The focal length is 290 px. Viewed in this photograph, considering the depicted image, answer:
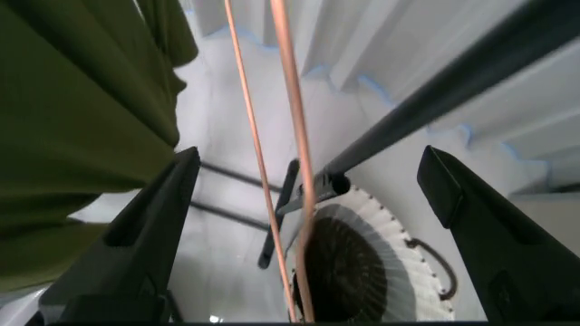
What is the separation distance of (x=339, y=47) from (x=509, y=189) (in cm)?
93.4

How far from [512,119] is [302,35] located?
30.47 inches

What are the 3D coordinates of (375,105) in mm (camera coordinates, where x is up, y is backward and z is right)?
(231, -1204, 358)

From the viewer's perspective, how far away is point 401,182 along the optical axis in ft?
3.794

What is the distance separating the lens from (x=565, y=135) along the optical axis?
100.6 cm

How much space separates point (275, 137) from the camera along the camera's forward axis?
111.6cm

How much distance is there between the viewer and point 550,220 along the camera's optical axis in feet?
3.401

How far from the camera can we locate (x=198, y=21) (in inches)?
43.25

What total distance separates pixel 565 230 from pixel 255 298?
1.075m

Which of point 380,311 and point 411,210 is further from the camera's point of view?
point 411,210

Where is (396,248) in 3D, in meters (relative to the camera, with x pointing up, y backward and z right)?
(-0.219, -0.742, 0.274)

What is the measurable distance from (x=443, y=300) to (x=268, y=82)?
90.7 cm

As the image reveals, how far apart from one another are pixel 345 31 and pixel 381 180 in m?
0.563

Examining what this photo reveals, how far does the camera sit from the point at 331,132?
1152 millimetres

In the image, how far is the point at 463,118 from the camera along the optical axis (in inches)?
43.32

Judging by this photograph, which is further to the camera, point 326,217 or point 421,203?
point 421,203

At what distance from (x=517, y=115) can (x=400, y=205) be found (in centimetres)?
48.8

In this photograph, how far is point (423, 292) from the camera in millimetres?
702

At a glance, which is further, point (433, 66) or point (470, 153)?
point (470, 153)

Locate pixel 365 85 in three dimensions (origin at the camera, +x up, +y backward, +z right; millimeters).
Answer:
(314, -1210, 319)

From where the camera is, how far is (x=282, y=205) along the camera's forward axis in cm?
105.0
